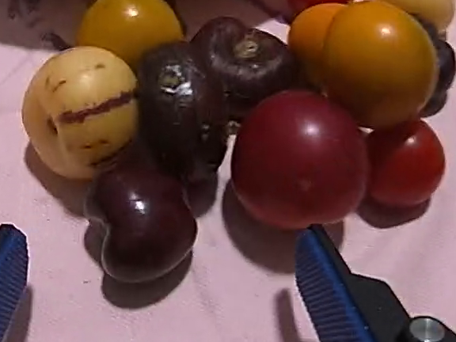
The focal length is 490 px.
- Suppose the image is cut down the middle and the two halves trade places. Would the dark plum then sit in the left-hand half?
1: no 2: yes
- 1
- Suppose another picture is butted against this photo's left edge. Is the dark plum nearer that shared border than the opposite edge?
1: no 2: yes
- 2
